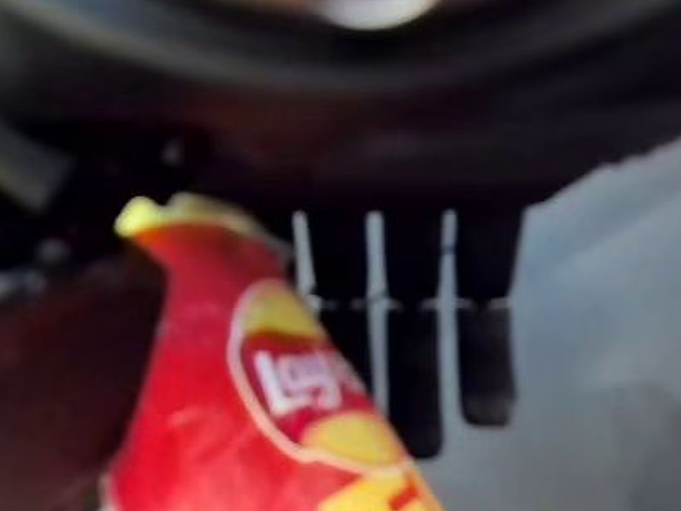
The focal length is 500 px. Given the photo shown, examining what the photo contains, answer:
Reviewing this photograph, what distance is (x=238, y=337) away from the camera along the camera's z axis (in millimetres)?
91

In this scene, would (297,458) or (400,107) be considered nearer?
(400,107)

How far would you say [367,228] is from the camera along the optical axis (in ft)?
0.41

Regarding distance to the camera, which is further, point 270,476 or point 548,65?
point 270,476

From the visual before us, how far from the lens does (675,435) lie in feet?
0.63

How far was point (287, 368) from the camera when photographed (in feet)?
0.30

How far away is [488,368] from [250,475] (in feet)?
0.19

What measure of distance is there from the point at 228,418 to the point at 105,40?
5.6cm

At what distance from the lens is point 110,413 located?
0.240 ft

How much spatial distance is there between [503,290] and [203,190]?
7.0 centimetres

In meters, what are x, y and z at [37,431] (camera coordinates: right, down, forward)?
(-0.039, 0.023, 0.068)

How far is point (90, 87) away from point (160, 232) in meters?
0.04

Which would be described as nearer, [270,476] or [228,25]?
[228,25]

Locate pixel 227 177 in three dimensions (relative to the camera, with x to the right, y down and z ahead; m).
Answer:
(-0.016, -0.011, 0.079)

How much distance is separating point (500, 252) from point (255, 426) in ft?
0.21

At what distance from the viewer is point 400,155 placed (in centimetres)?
6.6

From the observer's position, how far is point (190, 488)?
81 mm

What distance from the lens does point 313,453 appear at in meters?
0.08

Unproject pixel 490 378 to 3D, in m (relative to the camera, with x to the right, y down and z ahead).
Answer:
(0.034, 0.028, 0.110)

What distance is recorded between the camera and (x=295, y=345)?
0.309 ft

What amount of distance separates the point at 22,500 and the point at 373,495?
0.166ft
